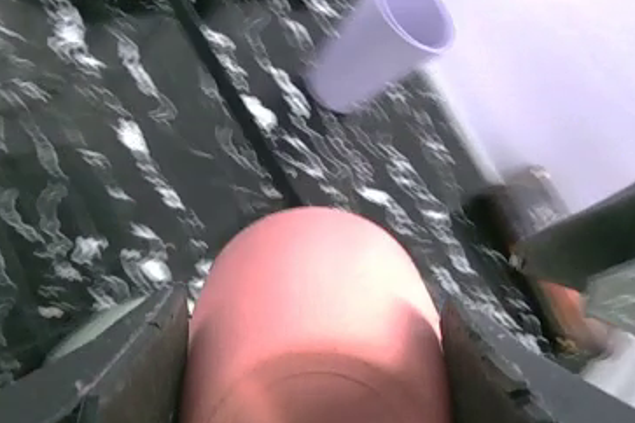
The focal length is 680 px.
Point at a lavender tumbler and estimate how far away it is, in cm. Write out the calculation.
Pixel: (410, 13)
Endpoints: (343, 20), (412, 71)
Apparent size = √((412 - 343)² + (71 - 20)²) = 86 px
Actual size ≈ 7.5 cm
Depth = focal length · actual size / apparent size = 680 · 7.5 / 86 = 59.3 cm
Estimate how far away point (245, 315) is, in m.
0.141
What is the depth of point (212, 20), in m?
0.627
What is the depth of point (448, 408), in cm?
13.4
